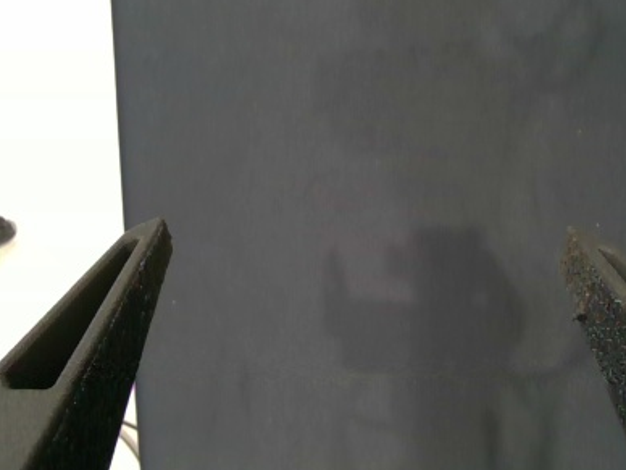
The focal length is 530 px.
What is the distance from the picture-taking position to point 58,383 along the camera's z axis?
0.077 meters

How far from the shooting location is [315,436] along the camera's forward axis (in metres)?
0.369

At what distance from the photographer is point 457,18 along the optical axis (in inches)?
13.19

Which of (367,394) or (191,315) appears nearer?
(367,394)

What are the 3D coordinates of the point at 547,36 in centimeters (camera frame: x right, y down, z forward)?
(14.5, -12.2, 32.3)

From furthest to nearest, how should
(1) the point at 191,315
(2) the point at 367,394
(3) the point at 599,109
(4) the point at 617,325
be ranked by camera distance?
(1) the point at 191,315, (2) the point at 367,394, (3) the point at 599,109, (4) the point at 617,325

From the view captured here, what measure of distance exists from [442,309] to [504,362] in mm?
52

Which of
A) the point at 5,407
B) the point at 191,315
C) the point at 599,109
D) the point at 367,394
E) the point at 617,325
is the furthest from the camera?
the point at 191,315

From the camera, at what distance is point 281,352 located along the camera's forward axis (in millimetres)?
372

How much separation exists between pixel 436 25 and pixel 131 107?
8.79 inches

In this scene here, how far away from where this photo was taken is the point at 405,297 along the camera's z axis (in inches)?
13.79

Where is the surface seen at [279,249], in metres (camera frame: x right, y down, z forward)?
(-0.023, 0.011, 0.369)

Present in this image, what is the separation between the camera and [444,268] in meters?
0.343

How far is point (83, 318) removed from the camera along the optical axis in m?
0.092

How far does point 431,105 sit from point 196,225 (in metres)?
0.184

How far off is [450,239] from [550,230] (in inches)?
2.42

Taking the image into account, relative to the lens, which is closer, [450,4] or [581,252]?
[581,252]

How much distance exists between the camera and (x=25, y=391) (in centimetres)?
7.5

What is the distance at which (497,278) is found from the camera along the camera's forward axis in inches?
13.19

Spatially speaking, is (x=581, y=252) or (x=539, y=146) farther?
(x=539, y=146)

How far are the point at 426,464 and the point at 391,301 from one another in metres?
0.115

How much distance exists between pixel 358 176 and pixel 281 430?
0.189m

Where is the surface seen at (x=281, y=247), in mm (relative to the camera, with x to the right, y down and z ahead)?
(-22, 9, 369)
